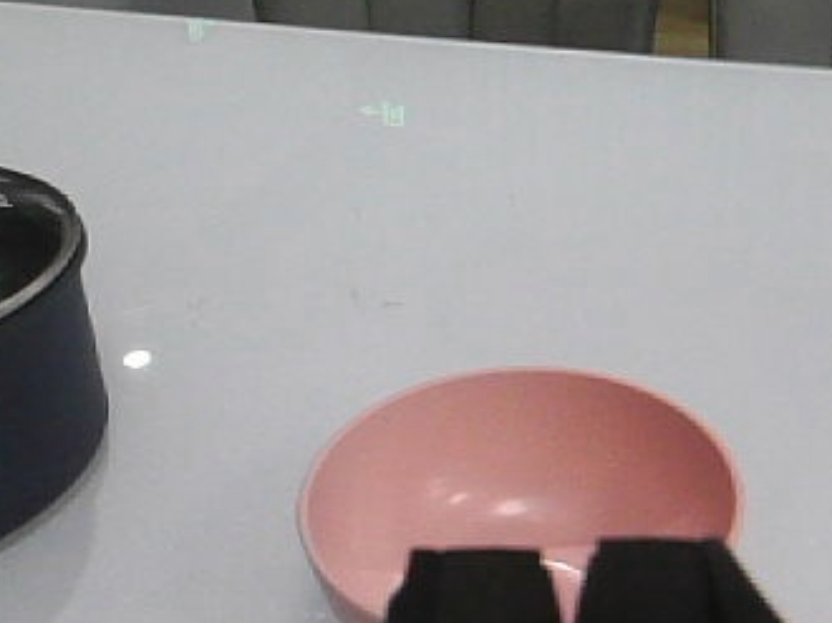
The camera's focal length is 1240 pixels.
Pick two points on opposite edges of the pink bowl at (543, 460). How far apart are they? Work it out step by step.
Physical size: about 13.5 cm
Edges: (301, 514), (736, 482)
Size in the image = sqrt((736 - 301)^2 + (514 - 482)^2) = 436 px
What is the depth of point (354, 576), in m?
0.381
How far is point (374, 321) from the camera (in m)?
0.583
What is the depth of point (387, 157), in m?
0.756
